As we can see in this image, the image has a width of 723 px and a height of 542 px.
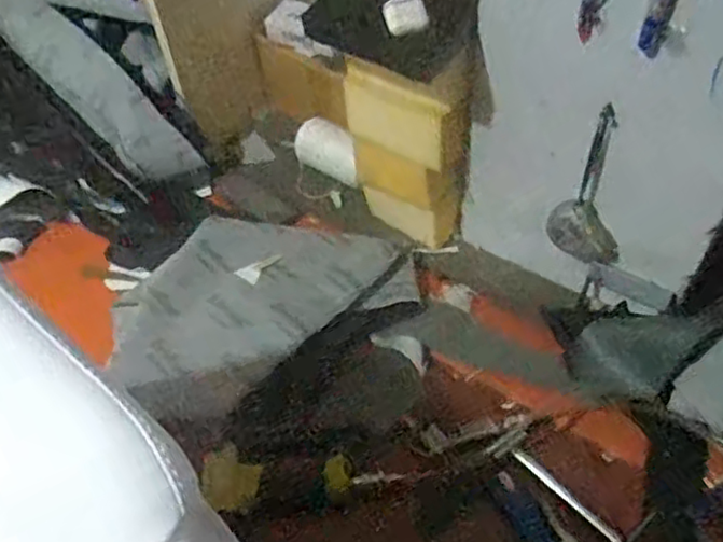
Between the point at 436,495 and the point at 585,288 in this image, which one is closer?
the point at 436,495

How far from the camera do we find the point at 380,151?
981 mm

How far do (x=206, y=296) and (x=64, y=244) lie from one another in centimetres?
26.3

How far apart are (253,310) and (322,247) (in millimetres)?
133

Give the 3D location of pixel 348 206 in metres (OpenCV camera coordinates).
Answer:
(-0.018, -0.094, 1.134)

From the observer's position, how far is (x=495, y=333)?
954 mm

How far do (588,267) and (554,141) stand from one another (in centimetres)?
17.5

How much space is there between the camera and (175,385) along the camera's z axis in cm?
86.8

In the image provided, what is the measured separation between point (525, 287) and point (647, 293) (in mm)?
161

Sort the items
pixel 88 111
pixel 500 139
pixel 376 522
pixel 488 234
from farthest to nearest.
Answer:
pixel 88 111
pixel 488 234
pixel 500 139
pixel 376 522

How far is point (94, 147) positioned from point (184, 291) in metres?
0.28

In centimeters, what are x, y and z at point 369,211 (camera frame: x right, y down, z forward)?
(1.3, -8.3, 110.2)

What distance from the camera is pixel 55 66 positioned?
113.3cm

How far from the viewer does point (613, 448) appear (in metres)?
0.83

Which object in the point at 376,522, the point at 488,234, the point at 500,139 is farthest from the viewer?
the point at 488,234

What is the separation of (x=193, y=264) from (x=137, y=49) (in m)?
0.42

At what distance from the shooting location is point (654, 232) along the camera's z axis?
86.1 centimetres

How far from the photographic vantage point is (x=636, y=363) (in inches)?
34.66

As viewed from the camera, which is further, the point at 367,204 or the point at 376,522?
the point at 367,204

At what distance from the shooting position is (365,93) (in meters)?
0.93

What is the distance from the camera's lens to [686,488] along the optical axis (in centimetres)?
80.6

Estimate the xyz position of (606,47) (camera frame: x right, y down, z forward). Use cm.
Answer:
(24.4, -21.7, 74.8)

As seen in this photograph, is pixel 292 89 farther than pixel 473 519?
Yes
